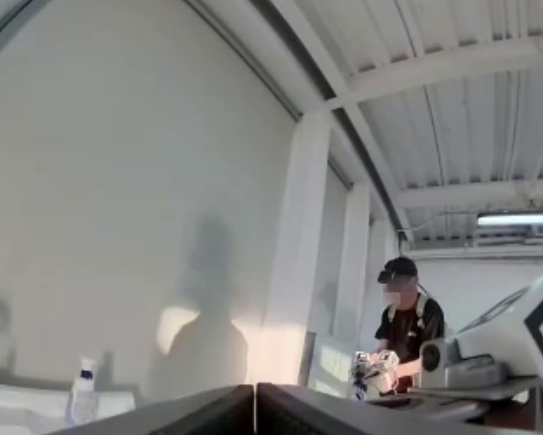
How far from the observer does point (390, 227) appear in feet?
10.344

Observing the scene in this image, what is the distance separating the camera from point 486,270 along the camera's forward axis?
312.8 centimetres

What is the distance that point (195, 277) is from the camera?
1004 mm

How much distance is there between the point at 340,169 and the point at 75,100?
2.039 metres

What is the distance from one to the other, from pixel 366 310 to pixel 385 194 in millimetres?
1322

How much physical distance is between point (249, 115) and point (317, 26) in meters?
0.786

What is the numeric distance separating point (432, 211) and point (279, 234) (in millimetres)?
2508

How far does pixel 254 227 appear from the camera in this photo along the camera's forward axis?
135.8cm

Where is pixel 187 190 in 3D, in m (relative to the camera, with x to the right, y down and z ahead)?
(-0.336, -0.114, 1.035)

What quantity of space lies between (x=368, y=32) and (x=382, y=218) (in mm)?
2031

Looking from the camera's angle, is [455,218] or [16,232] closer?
[16,232]

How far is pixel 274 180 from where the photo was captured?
155.5cm

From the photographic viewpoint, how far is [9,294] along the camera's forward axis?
1.575 feet

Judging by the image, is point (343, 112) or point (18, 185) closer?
point (18, 185)

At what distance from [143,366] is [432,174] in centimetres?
297.0

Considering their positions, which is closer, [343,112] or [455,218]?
[343,112]

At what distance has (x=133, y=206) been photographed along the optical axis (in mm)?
834

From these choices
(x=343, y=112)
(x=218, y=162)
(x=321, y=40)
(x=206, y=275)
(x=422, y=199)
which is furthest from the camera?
(x=422, y=199)

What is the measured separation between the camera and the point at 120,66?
2.794 feet

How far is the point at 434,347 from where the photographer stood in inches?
5.42

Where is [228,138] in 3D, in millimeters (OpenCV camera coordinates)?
(-204, -392, 1284)

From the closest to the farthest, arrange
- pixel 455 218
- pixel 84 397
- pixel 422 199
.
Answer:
1. pixel 84 397
2. pixel 422 199
3. pixel 455 218

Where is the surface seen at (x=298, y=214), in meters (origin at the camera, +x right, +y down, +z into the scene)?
(0.157, -0.017, 1.544)
